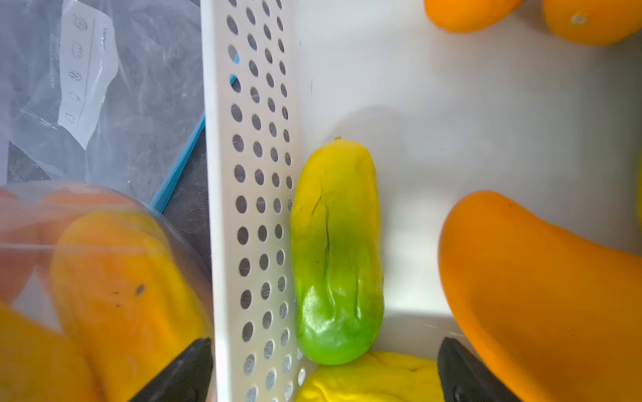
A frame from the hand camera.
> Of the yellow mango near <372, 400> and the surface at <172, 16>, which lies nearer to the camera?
The yellow mango near <372, 400>.
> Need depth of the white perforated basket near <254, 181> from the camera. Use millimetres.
139 mm.
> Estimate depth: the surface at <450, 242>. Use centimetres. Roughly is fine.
13 cm.
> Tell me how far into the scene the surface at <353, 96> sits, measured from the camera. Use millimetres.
180 mm.
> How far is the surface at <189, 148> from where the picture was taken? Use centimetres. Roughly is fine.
24 cm.
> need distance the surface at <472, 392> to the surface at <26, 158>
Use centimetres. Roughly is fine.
54 cm.
